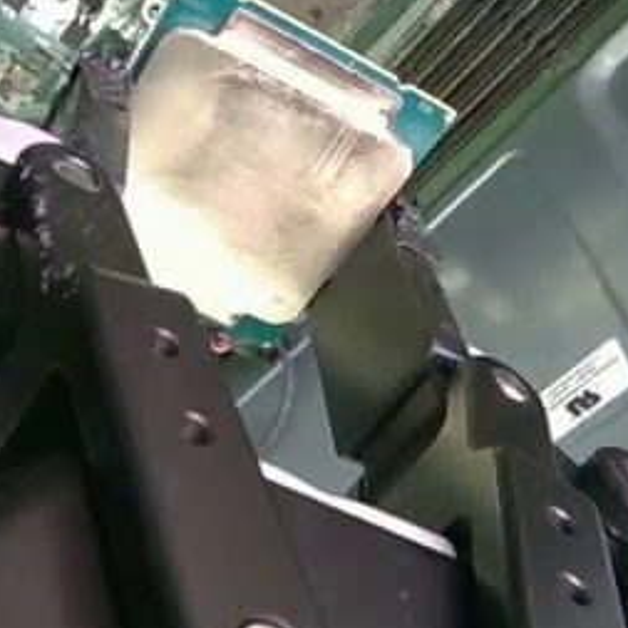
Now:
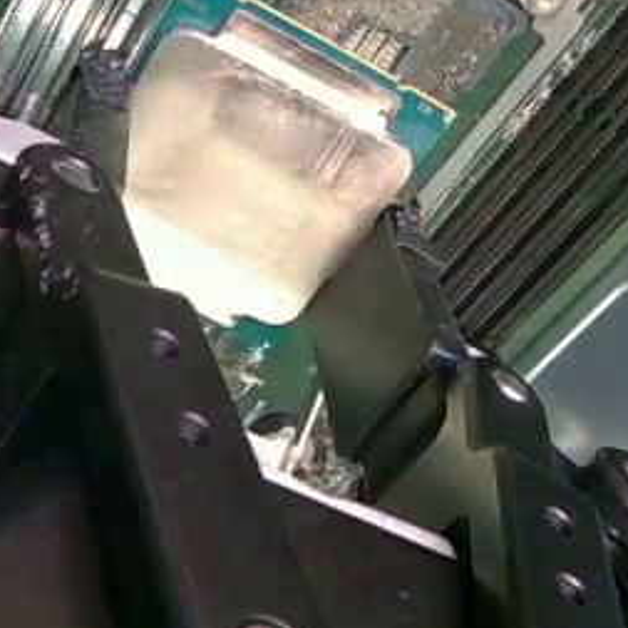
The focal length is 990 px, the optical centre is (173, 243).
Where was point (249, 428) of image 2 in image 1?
hidden
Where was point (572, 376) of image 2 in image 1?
[461, 223]
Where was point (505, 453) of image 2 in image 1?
on the gripper
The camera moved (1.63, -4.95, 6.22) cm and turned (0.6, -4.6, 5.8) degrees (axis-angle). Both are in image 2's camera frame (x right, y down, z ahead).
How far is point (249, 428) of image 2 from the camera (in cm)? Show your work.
Match in image 1: hidden, so can't triangulate
Depth ~ 29.5 cm
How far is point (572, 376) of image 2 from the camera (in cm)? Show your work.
Match in image 1: (461, 223)
Lens distortion: small
Without the rotation = (461, 223) rotated by (-0.6, 4.6, -5.8) degrees = (546, 199)
Disparity in y = 199 - 376 = -177 px
Pixels from centre = 199 - 243 = -44 px
Depth = (focal length * move down - pixels from centre * move ahead) / disparity = (990 * (-4.95) - (-44) * 6.22) / (-177) = (-4900.5 - (-273.68)) / (-177) = -4626.82 / (-177) = 26.1 cm
